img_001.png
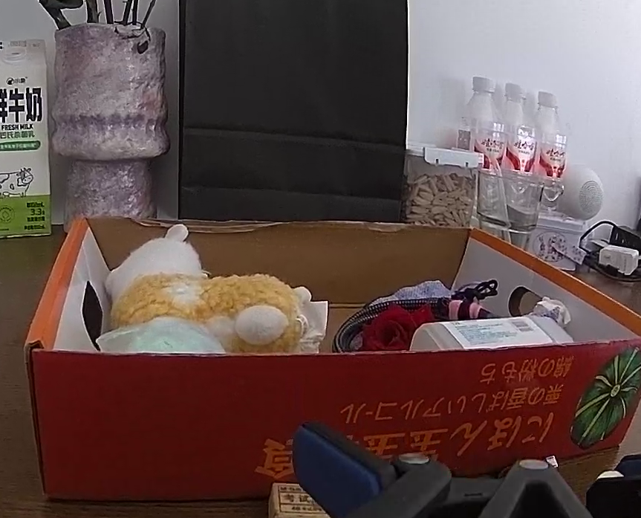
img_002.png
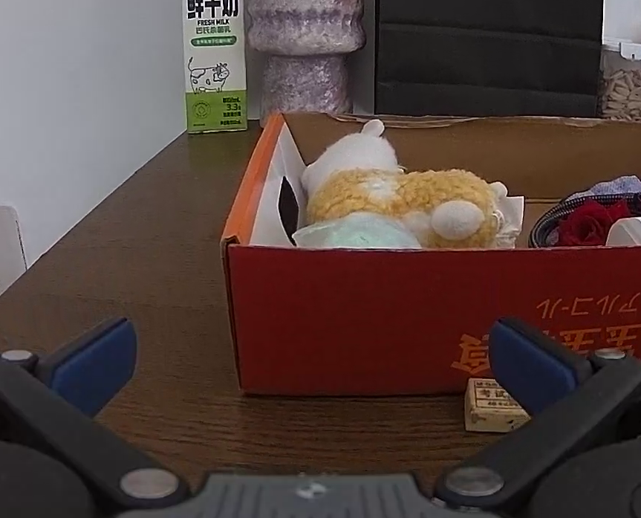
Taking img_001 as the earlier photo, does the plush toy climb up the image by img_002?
yes

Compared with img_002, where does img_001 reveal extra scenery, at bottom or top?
top

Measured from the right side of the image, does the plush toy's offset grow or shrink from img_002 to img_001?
grow

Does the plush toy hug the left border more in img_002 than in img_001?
no

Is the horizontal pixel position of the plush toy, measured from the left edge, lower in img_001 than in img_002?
yes

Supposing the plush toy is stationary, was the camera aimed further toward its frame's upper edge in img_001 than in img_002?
yes

